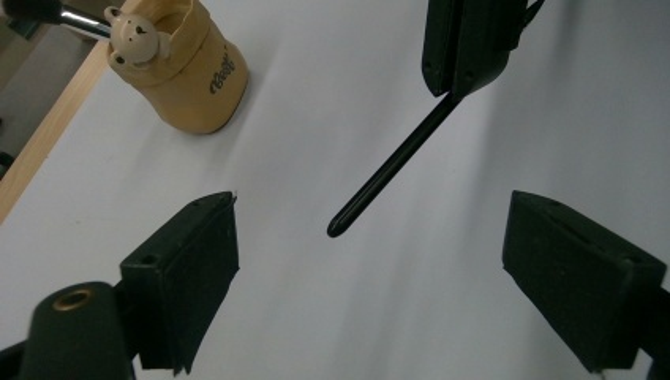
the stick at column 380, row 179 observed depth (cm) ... 11.8
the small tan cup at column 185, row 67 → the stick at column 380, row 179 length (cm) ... 18.7
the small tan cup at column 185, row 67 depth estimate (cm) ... 23.7
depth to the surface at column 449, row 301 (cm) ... 18.0
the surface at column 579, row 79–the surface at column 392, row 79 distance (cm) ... 11.6
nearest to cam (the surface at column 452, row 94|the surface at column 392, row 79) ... surface at column 452, row 94
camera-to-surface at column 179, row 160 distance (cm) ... 28.7
